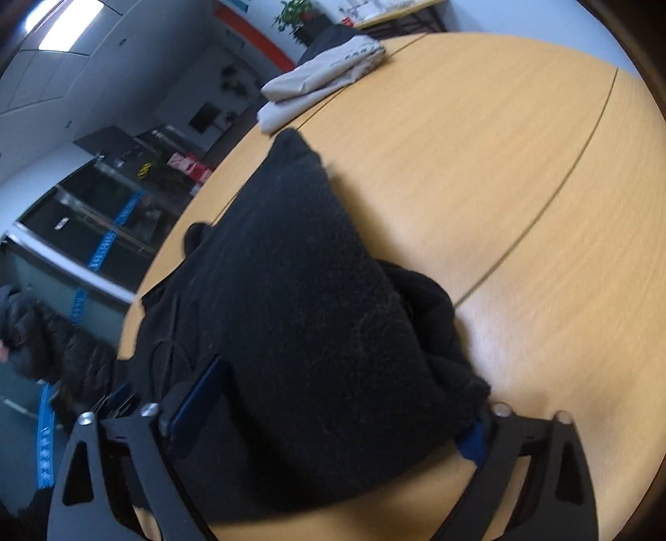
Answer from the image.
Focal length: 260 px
the spot at pixel (421, 426) depth value ... 79mm
camera range to the spot at pixel (476, 287) ... 105mm
the spot at pixel (501, 191) camera range ... 110mm
distance camera to the spot at pixel (434, 219) ... 134mm
the spot at pixel (393, 132) depth from viewpoint ... 195mm
